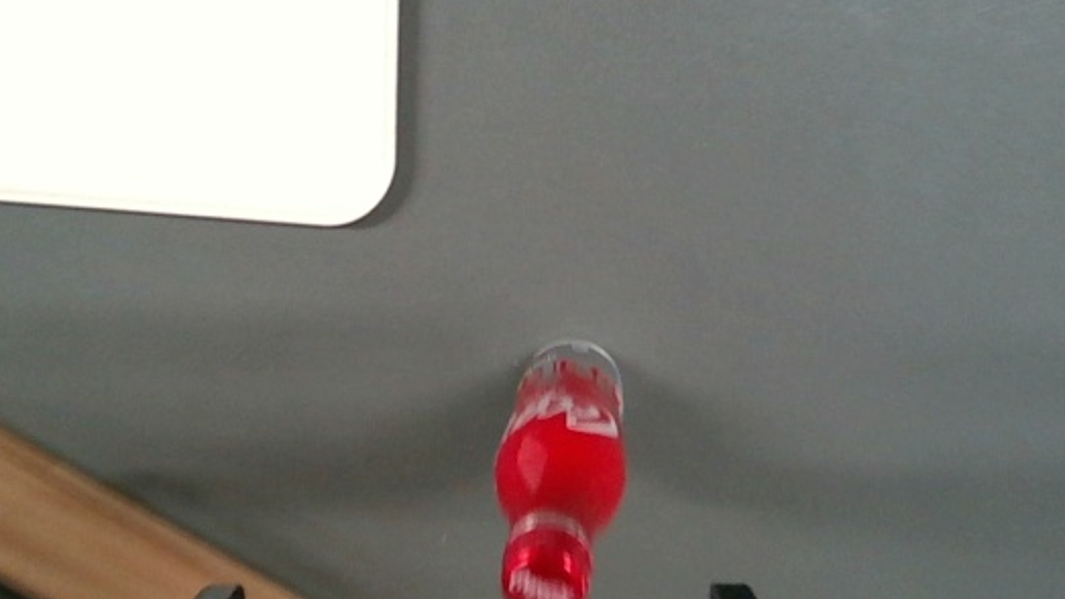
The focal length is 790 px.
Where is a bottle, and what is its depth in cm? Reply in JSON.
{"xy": [561, 461], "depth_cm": 28.8}
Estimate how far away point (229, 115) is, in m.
0.385
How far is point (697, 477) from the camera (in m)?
0.417
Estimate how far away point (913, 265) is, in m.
0.379
